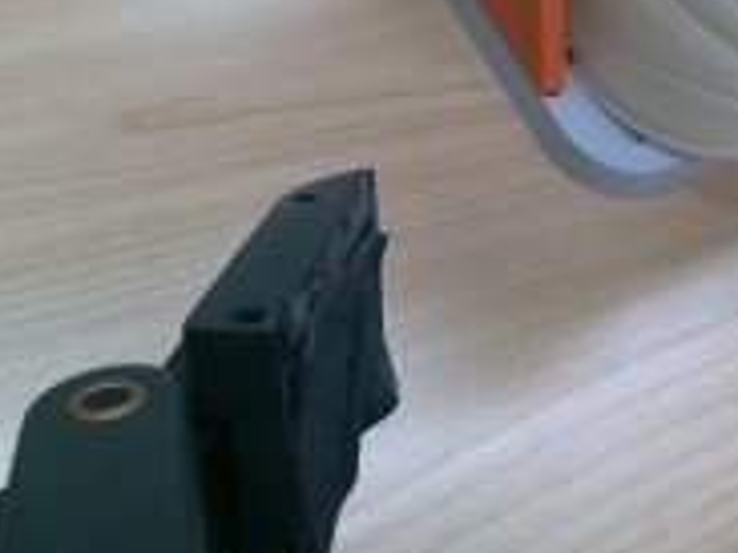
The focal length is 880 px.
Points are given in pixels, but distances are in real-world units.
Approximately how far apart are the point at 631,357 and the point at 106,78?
14.3 centimetres

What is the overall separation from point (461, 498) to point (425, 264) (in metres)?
0.055

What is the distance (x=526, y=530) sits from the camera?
0.186 meters

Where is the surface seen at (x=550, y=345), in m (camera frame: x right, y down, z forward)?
(0.044, 0.016, 0.207)

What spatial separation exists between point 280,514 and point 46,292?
13.1 cm

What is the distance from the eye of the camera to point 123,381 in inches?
3.00

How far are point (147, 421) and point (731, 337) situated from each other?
181 millimetres

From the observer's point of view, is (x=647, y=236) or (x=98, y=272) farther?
(x=647, y=236)

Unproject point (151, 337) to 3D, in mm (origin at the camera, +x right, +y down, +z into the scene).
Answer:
(-44, 12, 194)

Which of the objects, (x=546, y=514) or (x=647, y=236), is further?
(x=647, y=236)

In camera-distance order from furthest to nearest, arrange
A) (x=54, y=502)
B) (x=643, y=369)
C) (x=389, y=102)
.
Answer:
1. (x=389, y=102)
2. (x=643, y=369)
3. (x=54, y=502)

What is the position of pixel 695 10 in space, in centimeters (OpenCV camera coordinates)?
(7.6, -6.2, 19.1)

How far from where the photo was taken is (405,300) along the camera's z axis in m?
0.206

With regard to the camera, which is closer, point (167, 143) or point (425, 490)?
point (425, 490)

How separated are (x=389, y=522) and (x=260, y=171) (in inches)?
3.43

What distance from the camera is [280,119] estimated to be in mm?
223

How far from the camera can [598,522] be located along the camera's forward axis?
0.189 m

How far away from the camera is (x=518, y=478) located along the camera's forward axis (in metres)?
0.191

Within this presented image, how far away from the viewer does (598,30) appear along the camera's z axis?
0.704ft

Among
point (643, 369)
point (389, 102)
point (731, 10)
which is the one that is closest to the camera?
point (731, 10)

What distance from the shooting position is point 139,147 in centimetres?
21.3

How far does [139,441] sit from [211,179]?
14.9 centimetres

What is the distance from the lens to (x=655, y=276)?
219 millimetres
